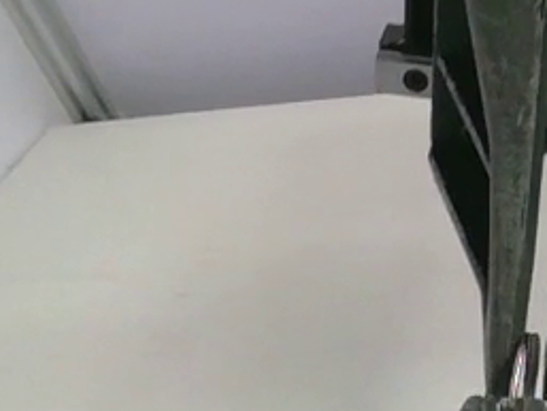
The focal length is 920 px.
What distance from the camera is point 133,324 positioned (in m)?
0.67

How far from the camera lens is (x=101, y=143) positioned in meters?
0.91

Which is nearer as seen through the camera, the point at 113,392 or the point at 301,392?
the point at 301,392

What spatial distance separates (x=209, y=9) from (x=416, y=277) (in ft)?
1.28

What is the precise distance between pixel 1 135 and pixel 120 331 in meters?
0.32

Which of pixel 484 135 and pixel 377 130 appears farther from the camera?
pixel 377 130

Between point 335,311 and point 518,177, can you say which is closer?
point 518,177

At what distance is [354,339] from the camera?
57.9 centimetres

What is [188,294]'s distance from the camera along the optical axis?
2.227 feet

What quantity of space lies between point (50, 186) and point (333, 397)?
420 mm

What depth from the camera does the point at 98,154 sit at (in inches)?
35.27

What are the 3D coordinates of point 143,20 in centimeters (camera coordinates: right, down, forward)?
(-11.1, -16.7, 92.9)

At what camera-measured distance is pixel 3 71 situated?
93.5cm

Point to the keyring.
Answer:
[520, 367]

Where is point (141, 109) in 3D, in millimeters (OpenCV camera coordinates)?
(-124, -93, 1002)

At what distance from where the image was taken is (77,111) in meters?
1.00

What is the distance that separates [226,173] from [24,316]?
0.19 meters

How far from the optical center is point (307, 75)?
35.47 inches
